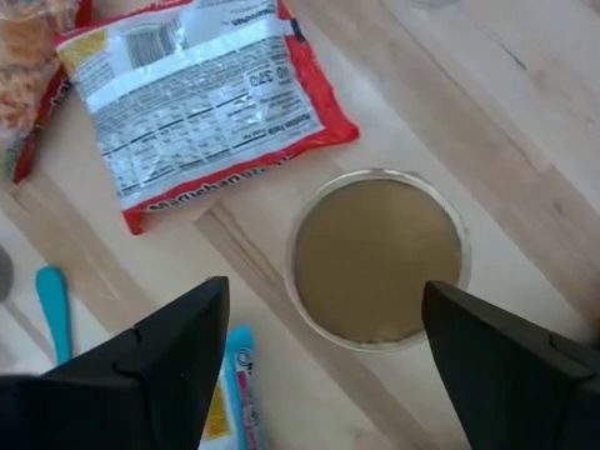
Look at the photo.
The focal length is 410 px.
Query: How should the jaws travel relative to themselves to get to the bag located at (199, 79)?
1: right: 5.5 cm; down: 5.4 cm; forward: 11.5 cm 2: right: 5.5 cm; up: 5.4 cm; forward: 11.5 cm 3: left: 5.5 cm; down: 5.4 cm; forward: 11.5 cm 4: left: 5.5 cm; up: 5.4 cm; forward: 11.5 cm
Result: 4
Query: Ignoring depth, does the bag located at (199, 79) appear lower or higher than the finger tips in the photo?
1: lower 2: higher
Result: 2
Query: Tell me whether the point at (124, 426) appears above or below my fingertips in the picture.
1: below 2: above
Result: 1
